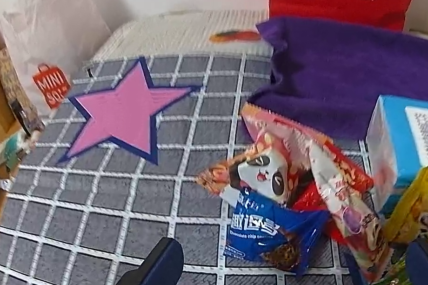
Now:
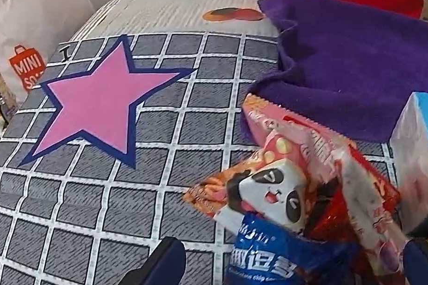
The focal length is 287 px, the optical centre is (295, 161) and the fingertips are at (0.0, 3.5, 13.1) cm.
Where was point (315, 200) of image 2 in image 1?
[297, 182]
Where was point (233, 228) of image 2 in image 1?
[234, 203]
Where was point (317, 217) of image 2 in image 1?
[298, 195]
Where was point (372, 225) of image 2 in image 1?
[335, 194]
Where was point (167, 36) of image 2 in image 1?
[179, 57]
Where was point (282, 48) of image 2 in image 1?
[274, 65]
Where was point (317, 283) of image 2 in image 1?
[297, 243]
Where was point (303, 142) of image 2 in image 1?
[285, 136]
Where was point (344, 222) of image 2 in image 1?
[317, 195]
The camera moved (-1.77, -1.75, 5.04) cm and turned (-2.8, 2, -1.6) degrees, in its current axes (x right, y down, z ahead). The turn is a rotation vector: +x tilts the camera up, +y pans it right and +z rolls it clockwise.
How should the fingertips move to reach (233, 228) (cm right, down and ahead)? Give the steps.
In image 1: (234, 203)
Lens distortion: small
Corrected for the turn = (234, 203) rotated by (2.8, -2, 1.6) degrees = (223, 187)
Shift in y = 187 - 228 = -41 px
Pixels from centre = 187 - 161 = 26 px
Depth = (focal length * move down - pixels from centre * move ahead) / shift = (287 * (-1.75) - 26 * 5.04) / (-41) = (-502.25 - 131.04) / (-41) = -633.29 / (-41) = 15.4 cm
Right of the camera: about -3.5 cm
Down from the camera: about 3.8 cm
From the fingertips = (right, down, depth) - fingertips = (-3.5, 3.8, 15.4) - (0.0, 3.5, 13.1) = (-3.5, 0.3, 2.3) cm
Between the fingers? no
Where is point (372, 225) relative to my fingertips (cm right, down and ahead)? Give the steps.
In image 1: (335, 194)
Lens distortion: small
Corrected for the turn = (335, 194) rotated by (2.8, -2, 1.6) degrees = (324, 181)
Shift in x = 324 - 372 = -48 px
Pixels from centre = 324 - 295 = 29 px
Depth = (focal length * move right - pixels from centre * move ahead) / shift = (287 * (-1.77) - 29 * 5.04) / (-48) = (-507.99 - 146.16) / (-48) = -654.15 / (-48) = 13.6 cm
Right of the camera: about 3.8 cm
Down from the camera: about 3.2 cm
From the fingertips = (right, down, depth) - fingertips = (3.8, 3.2, 13.6) - (0.0, 3.5, 13.1) = (3.8, -0.3, 0.5) cm
Between the fingers? maybe
